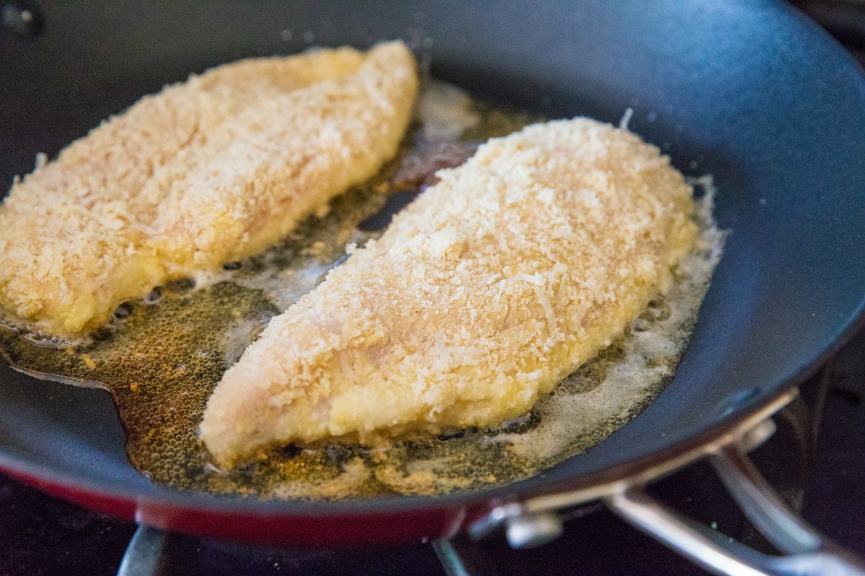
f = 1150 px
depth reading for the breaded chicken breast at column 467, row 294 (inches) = 12.3
